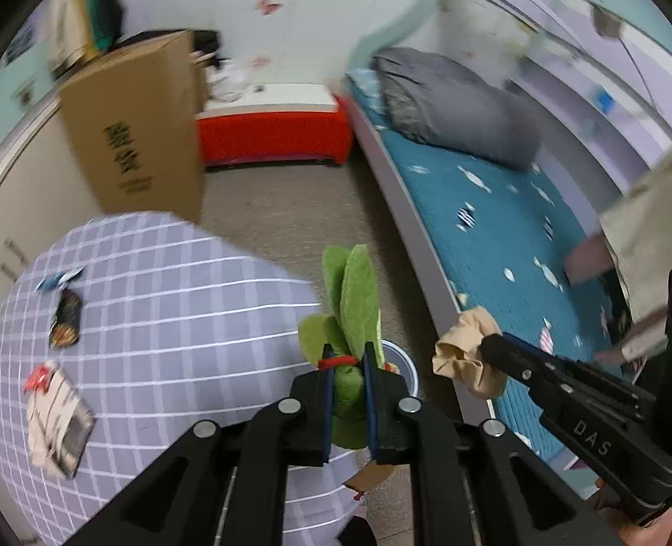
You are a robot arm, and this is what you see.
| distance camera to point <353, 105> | 126.5 cm |
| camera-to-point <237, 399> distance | 23.0 cm |
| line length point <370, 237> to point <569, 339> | 97.7 cm |
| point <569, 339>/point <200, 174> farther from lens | point <200, 174> |
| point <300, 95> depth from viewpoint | 119.6 cm |
